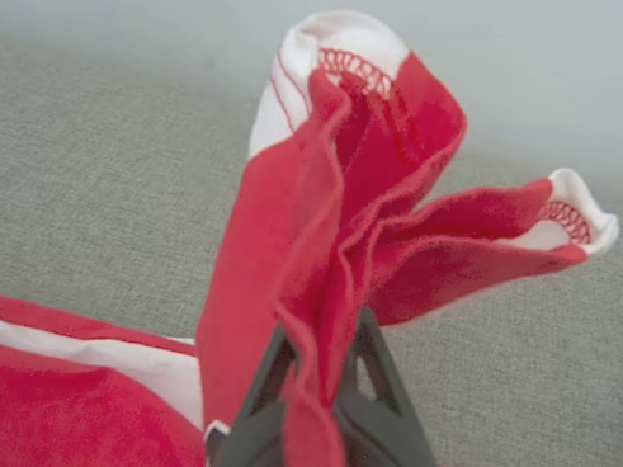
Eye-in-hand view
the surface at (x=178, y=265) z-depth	267 millimeters
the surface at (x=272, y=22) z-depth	515 millimeters
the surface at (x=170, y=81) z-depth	381 millimeters
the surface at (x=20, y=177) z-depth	295 millimeters
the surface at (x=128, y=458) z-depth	191 millimeters
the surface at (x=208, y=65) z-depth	555 millimeters
